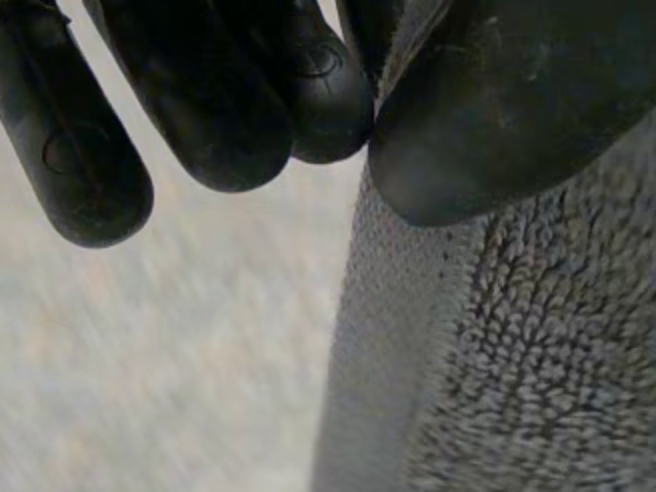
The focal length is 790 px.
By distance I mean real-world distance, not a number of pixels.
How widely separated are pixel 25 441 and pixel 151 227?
0.599 feet

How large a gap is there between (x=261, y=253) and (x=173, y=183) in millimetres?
88

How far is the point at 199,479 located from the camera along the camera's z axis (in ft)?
2.046

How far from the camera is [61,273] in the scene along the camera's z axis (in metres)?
0.580

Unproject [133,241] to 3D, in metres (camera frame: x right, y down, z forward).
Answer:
(-0.147, -0.004, 0.594)

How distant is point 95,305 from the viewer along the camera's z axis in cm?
58.9

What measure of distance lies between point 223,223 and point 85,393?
0.165 meters

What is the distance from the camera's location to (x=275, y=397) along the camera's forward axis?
2.095ft

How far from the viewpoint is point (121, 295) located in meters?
0.594

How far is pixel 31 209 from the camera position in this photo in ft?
1.867

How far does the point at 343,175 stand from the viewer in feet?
2.102

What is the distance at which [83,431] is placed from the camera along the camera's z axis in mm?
592

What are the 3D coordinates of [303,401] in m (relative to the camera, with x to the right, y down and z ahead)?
(-0.021, 0.127, 0.646)

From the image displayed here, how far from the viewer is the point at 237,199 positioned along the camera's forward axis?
616 millimetres

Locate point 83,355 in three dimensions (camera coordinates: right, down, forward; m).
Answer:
(-0.183, 0.081, 0.588)

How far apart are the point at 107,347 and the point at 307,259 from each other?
0.169 m
